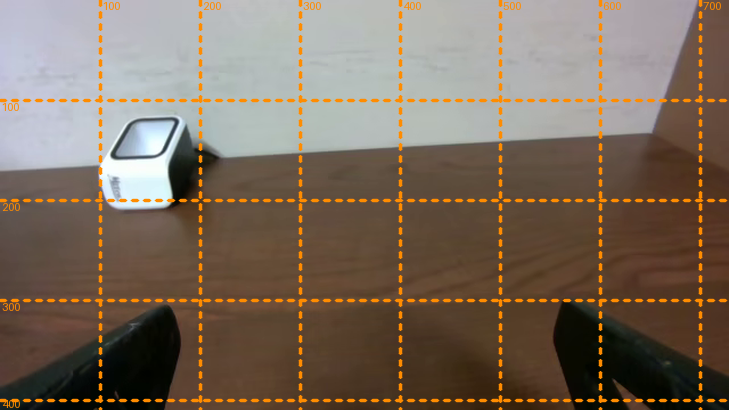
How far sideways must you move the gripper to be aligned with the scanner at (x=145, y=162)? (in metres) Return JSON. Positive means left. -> {"left_m": 0.264}
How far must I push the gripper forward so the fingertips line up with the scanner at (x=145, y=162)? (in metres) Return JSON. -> {"result_m": 0.352}
